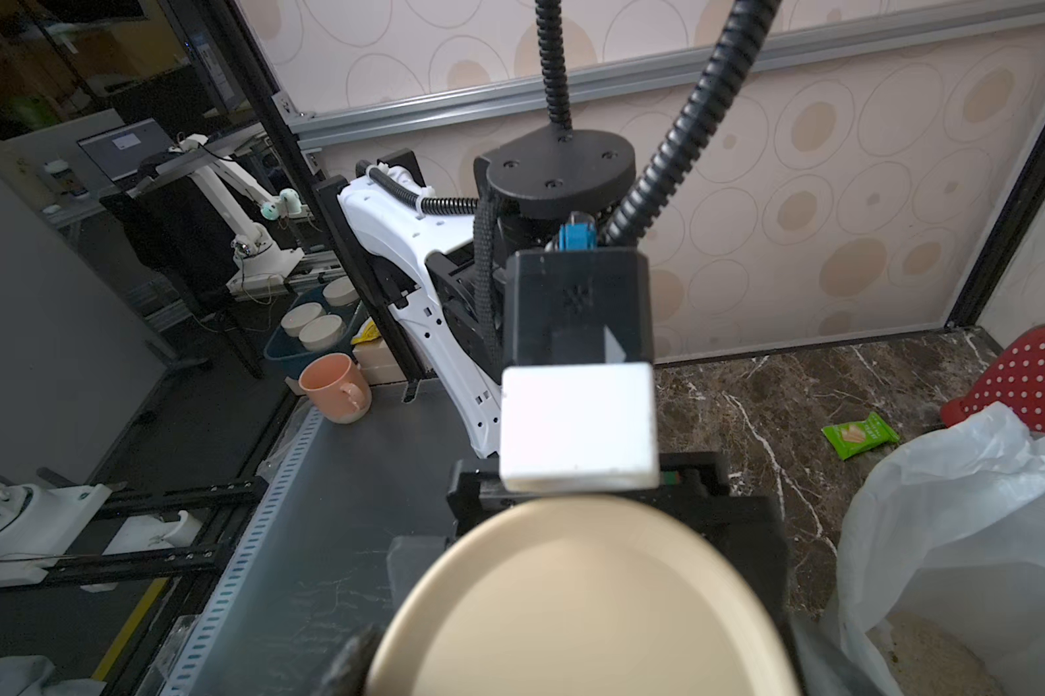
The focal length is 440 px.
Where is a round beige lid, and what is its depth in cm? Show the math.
Position in the image: (581, 657)
Opposite edges: (382, 643), (780, 643)
Size in pixels = 780 - 382 = 398 px
Real size ≈ 6.9 cm
Distance from the camera = focal length * real size / size in pixels = 440 * 6.9 / 398 = 7.6 cm
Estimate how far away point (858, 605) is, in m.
0.244
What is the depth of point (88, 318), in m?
2.029
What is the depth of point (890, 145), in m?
0.623
